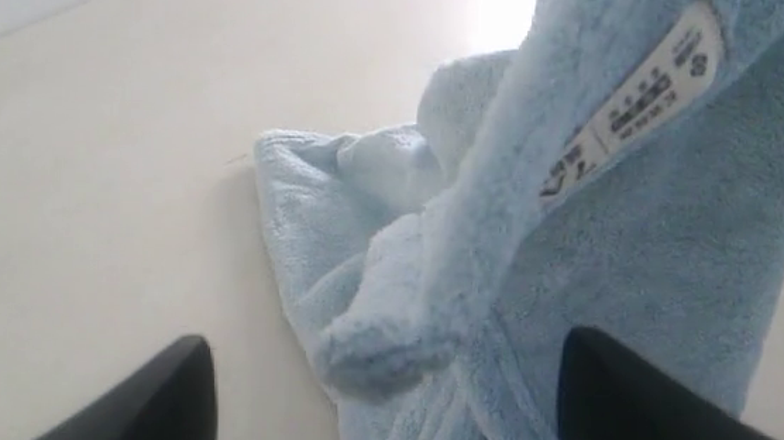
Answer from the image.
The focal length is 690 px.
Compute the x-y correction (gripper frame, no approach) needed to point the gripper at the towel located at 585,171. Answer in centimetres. Right: 5.0 centimeters; up: 2.2 centimeters
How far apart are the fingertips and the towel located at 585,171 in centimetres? About 9.3 centimeters
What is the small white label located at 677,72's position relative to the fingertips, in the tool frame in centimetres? Right: 6.5 centimeters; up: 4.9 centimeters; forward: 6.4 centimeters
